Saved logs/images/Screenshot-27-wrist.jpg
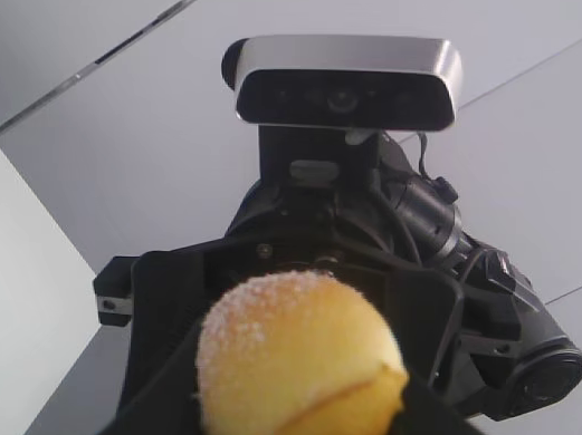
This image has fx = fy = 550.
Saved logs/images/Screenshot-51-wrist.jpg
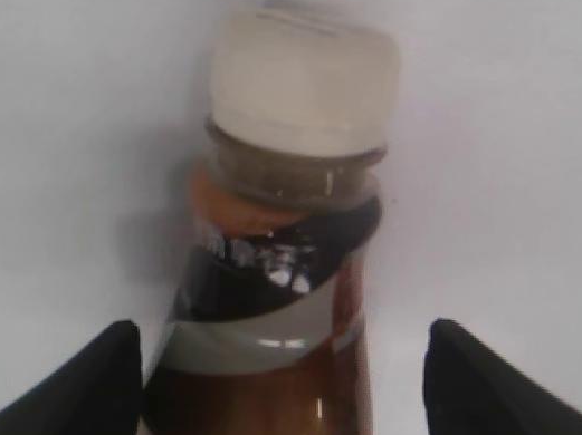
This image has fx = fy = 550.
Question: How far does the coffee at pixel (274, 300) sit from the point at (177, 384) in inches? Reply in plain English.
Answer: 1.2 inches

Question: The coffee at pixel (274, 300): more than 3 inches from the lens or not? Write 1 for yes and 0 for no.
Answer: 1

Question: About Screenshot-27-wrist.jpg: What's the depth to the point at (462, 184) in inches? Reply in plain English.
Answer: The camera is 39.2 inches from the point at (462, 184).

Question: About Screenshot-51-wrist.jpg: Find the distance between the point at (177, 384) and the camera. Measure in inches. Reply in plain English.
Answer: Around 4.3 inches.

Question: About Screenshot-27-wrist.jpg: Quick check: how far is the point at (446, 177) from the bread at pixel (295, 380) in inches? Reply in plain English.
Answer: That's roughly 37.8 inches.

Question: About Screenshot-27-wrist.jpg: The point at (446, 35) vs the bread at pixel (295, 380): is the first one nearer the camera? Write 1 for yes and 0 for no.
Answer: 0

